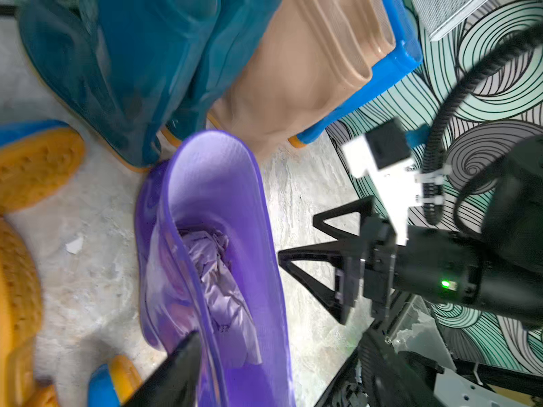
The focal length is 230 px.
Q1. In the actual world, the small white scrap at (74, 245) is how far from the point at (376, 94) (centimeters)?
A1. About 47.7 centimeters, straight-line.

Q2. Which is the closer of the two, the small white scrap at (74, 245) or the point at (341, 298)?
A2. That would be the point at (341, 298).

Q3. What's the depth of the point at (46, 339) in this frame (centimeters)?
A3. The depth is 26.3 centimeters.

Q4. Quick one: depth of the point at (61, 308) (centimeters)?
A4. Its depth is about 27.5 centimeters.

Q5. From the point at (61, 308), how far is the point at (116, 240) (centimeters)?
A5. Around 8.7 centimeters.

